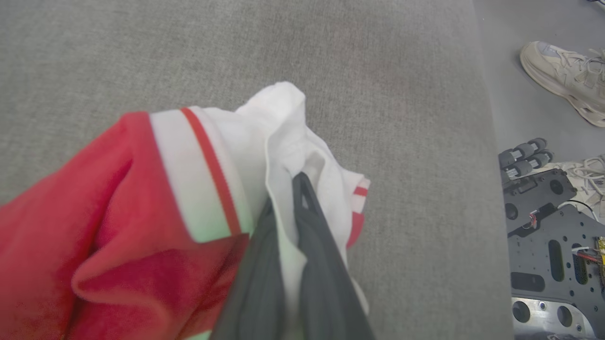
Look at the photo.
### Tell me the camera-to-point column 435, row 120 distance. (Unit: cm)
14.3 centimeters.

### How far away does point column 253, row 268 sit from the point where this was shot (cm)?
6.3 centimeters.

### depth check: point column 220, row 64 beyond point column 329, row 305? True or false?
True.

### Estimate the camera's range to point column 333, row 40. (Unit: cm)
14.9 centimeters.

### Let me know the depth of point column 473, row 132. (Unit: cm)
14.5 centimeters.

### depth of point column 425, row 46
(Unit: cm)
16.0 centimeters.

